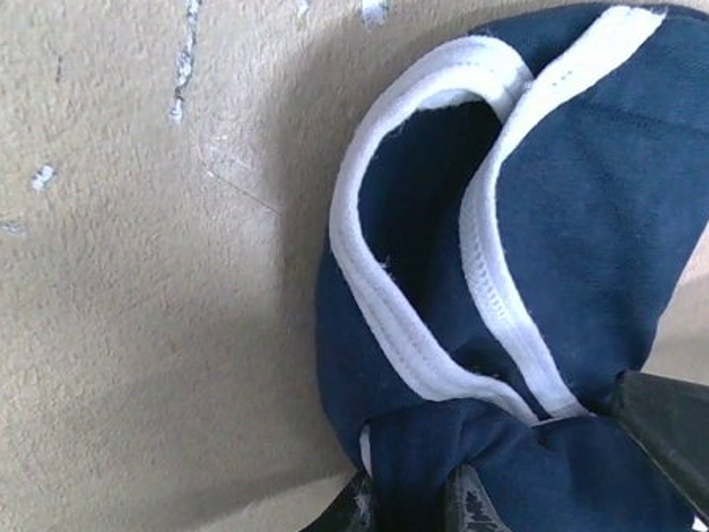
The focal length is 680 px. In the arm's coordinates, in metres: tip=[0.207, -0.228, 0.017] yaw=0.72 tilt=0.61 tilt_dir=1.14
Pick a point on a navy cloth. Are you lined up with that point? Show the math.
Navy cloth: pixel (621, 170)
Going straight down, the gripper lands at: (392, 444)
Gap right in the picture ≈ 0.049 m
Gap up in the picture ≈ 0.061 m
Picture right, in the arm's axes = (cos(yaw), sin(yaw)) = (cos(0.72), sin(0.72)) = (0.752, 0.659)
Picture up, in the arm's axes = (-sin(yaw), cos(yaw)) = (-0.659, 0.752)
Move = gap right × picture right + gap up × picture up = 0.049 × (0.752, 0.659) + 0.061 × (-0.659, 0.752) = (-0.003, 0.078) m
Target = tip + move = (0.207, -0.228) + (-0.003, 0.078) = (0.204, -0.150) m
Distance to move = √((-0.003)² + 0.078²) = 0.078 m
Lined up (within 0.02 m)? 0.078 ≥ 0.02, so no
